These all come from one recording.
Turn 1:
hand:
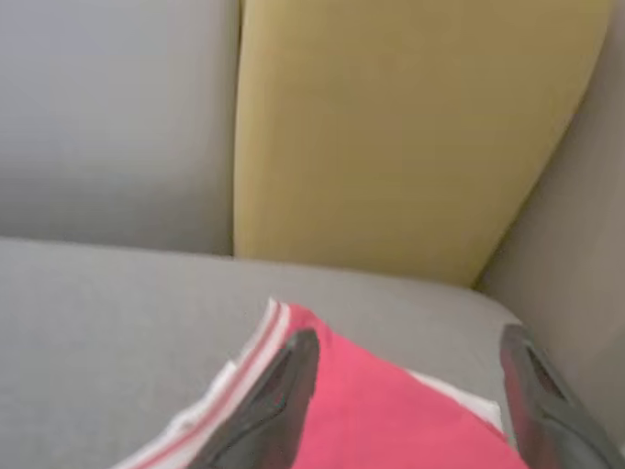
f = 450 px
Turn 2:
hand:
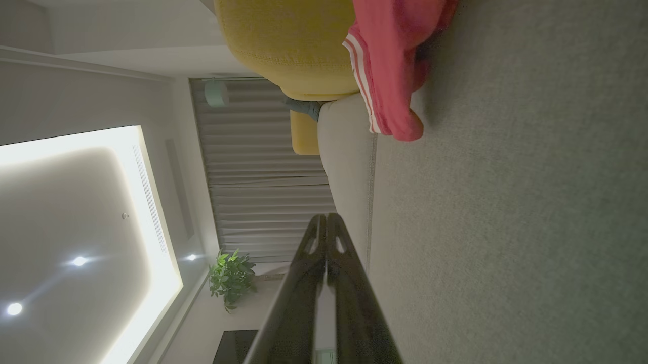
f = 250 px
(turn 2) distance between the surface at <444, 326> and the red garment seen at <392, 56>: 0.22 m
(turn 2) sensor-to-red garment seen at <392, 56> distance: 0.17 m
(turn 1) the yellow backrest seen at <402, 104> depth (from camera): 0.39 m
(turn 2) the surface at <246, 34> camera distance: 0.47 m
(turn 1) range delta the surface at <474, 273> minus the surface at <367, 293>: 0.12 m
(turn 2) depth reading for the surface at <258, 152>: 3.86 m
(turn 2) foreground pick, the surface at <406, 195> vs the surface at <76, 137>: the surface at <406, 195>
